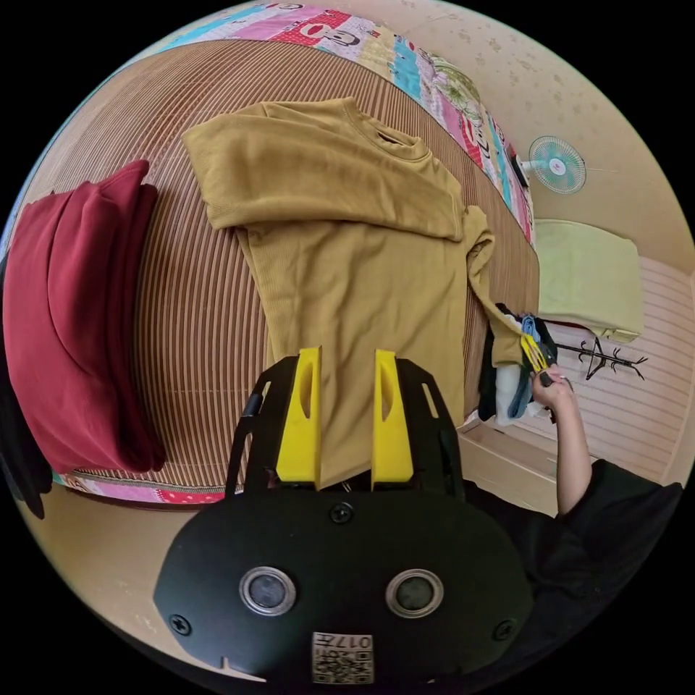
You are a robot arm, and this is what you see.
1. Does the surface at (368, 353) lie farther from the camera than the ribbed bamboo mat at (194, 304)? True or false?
true
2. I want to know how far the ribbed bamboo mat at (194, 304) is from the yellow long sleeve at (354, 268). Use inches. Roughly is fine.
about 11 inches
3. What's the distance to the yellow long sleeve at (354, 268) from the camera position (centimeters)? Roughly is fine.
about 36 centimeters
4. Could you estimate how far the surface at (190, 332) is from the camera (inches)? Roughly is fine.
about 9 inches
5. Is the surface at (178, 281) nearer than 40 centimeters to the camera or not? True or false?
true
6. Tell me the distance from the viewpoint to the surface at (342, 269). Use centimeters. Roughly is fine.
about 34 centimeters
